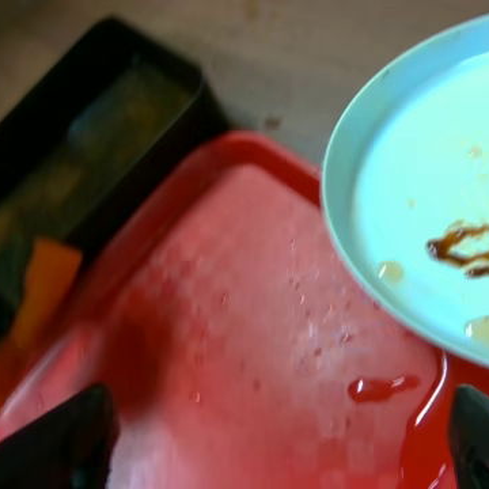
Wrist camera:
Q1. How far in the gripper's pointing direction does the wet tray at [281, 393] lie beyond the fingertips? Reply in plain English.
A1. To be level with the wet tray at [281, 393], the gripper must still advance 8 cm.

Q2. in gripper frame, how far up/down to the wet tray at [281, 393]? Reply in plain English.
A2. The up/down move of the end effector in its own frame that lines it up with the wet tray at [281, 393] is 8 cm down.

